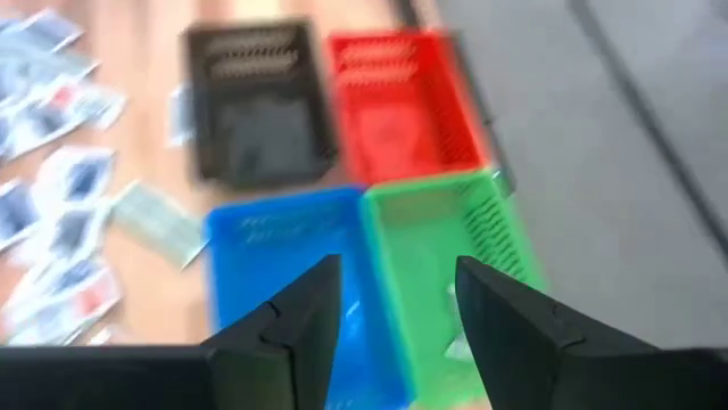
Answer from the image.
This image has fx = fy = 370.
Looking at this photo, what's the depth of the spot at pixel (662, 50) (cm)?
173.9cm
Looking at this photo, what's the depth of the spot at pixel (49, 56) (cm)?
35.1cm
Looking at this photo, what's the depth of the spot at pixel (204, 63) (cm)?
34.6cm
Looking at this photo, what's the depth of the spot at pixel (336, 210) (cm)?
29.6cm
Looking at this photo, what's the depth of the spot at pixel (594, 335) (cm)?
6.1cm
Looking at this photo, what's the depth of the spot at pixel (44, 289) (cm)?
27.4cm
